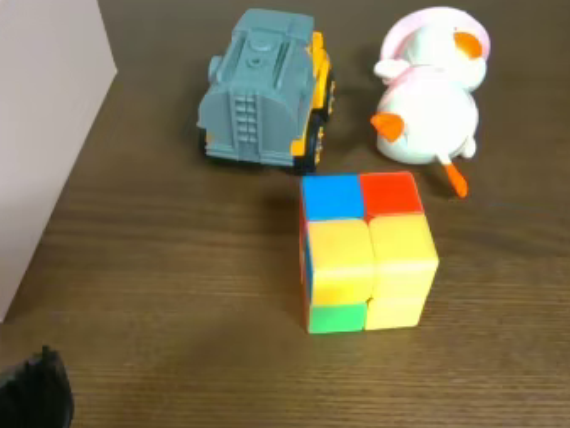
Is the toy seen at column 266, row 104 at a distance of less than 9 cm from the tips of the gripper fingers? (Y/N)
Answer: N
